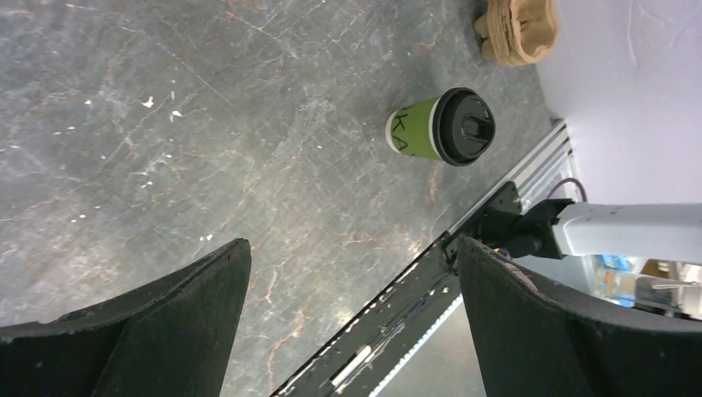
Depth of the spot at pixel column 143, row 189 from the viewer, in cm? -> Around 34.1cm.
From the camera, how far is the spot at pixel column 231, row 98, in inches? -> About 14.8in.
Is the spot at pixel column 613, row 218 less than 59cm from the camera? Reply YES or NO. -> YES
